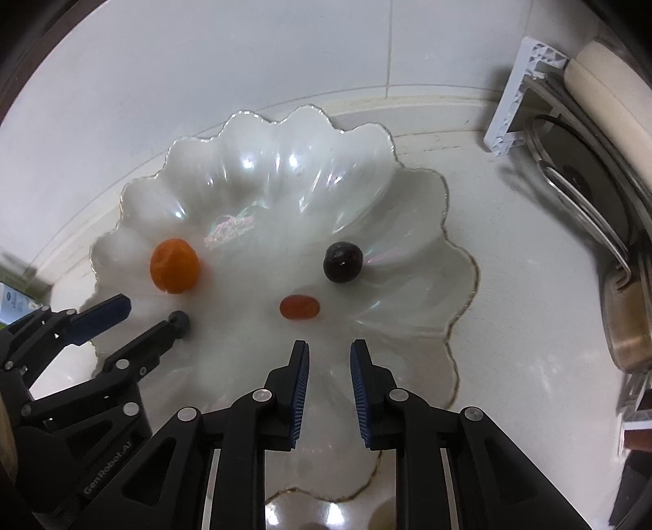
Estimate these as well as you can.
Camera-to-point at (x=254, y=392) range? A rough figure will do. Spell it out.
eight centimetres
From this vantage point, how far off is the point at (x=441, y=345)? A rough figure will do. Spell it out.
twelve centimetres
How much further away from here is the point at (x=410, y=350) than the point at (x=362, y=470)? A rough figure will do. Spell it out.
four centimetres
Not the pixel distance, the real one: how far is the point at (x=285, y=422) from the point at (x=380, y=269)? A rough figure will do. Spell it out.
twelve centimetres
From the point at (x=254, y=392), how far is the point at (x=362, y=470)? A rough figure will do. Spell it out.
six centimetres
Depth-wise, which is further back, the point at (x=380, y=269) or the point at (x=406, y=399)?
the point at (x=380, y=269)
